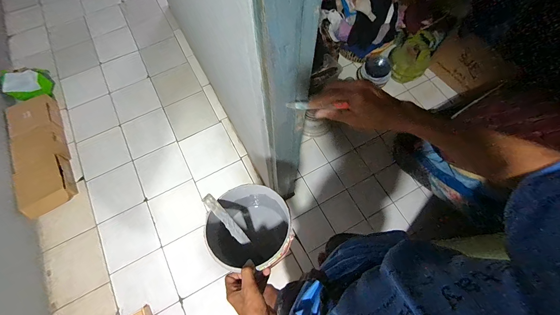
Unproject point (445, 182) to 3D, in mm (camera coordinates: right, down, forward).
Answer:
(769, 114, 1155)

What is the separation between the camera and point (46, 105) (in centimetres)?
163.0

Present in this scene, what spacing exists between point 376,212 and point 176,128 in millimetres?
1411

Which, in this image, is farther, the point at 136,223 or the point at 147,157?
the point at 147,157

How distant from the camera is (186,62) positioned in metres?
1.905

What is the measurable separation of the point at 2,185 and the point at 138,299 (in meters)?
0.953

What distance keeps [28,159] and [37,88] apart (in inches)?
24.58

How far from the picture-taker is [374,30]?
1621 millimetres

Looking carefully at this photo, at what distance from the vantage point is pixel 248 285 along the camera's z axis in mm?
438

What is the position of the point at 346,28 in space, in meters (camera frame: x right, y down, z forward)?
(0.435, -0.845, 1.623)

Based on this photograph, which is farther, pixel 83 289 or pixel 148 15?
pixel 148 15

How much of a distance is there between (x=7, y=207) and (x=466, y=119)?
2.261 metres

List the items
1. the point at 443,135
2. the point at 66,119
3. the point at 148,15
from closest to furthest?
the point at 443,135
the point at 66,119
the point at 148,15

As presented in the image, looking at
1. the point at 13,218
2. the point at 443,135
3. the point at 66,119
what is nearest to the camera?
the point at 443,135

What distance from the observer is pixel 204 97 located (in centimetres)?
177.4

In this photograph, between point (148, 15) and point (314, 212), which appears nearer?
point (314, 212)

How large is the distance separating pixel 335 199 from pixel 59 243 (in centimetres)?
159.8

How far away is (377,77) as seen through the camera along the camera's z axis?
173.5cm

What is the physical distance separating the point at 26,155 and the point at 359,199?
1.970m

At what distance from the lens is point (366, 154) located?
157.4 centimetres

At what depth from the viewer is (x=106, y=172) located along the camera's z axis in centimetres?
159.2

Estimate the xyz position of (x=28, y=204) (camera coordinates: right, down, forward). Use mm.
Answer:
(-1386, 260, 1369)

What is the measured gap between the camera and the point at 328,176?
1547mm
